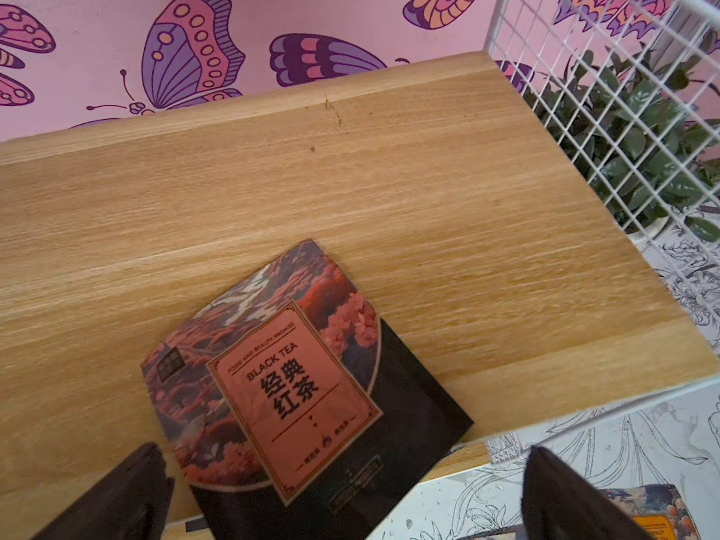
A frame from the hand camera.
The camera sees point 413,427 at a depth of 113mm.
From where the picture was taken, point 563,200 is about 161mm away.
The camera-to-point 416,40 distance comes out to 444mm.
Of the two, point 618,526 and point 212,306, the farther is point 212,306.
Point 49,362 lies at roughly 124mm from the camera.
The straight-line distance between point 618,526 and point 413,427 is 53mm.
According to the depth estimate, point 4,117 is 379mm from the camera.
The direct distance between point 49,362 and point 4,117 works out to 424mm.
